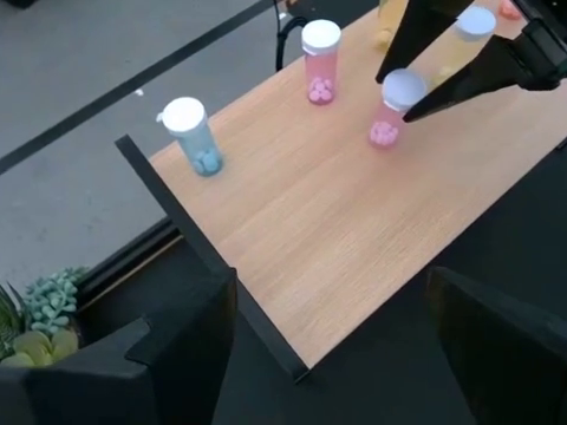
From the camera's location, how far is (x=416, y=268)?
249mm

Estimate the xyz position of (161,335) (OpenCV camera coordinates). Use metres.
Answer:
(-0.021, 0.022, 0.067)

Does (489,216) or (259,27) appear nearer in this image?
(489,216)

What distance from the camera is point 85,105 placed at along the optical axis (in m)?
1.656

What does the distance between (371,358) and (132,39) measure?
6.153ft

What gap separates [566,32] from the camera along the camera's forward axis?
0.160 metres

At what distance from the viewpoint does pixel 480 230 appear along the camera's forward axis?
15.89 inches

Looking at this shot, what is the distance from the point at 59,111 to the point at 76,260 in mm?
699

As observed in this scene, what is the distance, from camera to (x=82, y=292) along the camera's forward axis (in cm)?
40.1

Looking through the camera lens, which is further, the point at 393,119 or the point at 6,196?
the point at 6,196

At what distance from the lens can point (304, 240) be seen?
0.866ft

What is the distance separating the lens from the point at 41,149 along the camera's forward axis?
158.4 centimetres

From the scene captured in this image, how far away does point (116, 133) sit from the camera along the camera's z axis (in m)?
1.581

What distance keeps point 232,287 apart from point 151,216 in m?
1.394

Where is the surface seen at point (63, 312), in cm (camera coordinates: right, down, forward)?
(-19.9, 9.0, 35.1)

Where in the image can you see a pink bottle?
(389,117)

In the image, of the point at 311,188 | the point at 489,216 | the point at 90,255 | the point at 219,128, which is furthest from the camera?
the point at 90,255

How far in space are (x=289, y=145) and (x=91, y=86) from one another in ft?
5.602
